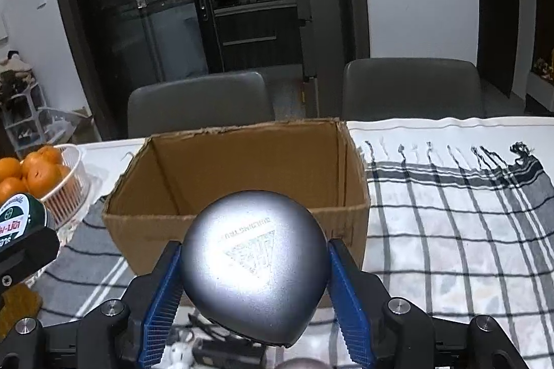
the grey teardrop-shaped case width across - 5 centimeters
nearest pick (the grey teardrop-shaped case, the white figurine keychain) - the grey teardrop-shaped case
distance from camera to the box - 38 centimeters
